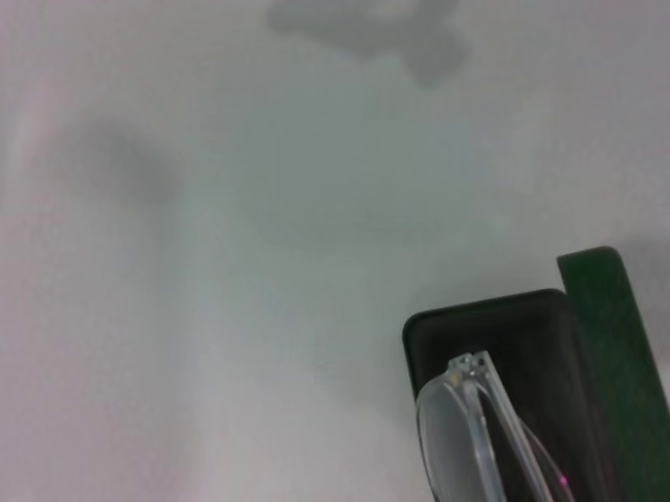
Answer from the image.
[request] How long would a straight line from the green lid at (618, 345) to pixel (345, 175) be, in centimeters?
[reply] Just about 13.9 cm.
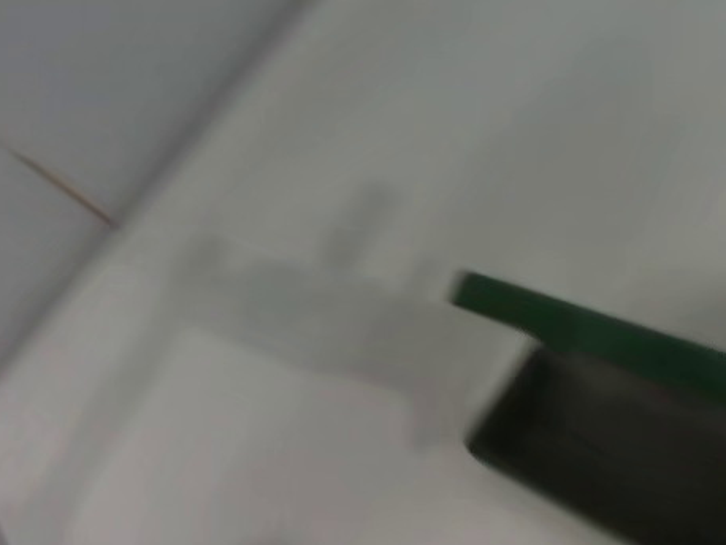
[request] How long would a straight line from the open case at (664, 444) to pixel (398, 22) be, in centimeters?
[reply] Just about 50.9 cm.
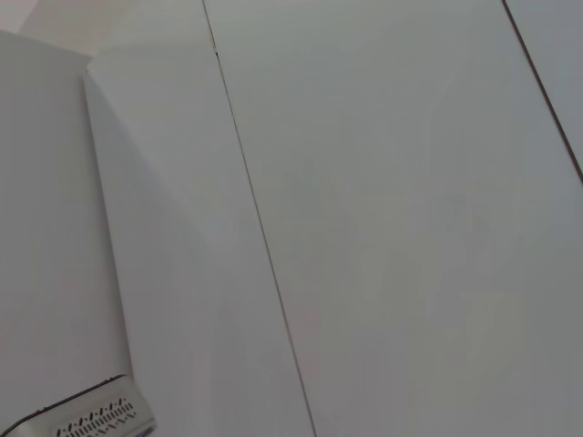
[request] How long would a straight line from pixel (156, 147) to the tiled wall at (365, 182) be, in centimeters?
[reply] Just about 45.4 cm.
